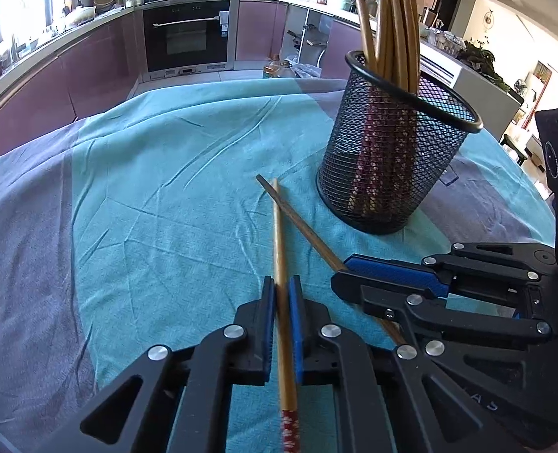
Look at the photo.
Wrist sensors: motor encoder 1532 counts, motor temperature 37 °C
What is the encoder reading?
1532 counts
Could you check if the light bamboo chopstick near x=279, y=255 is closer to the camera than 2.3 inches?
Nope.
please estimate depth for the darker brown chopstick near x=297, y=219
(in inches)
Looks like 6.0 inches.
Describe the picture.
Black gripper fingers are positioned around wooden chopsticks on a cloth-covered table, with a black mesh holder full of sticks nearby and kitchen cabinets and an oven behind.
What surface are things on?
They are on a table covered with a blue and purple cloth, in a kitchen.
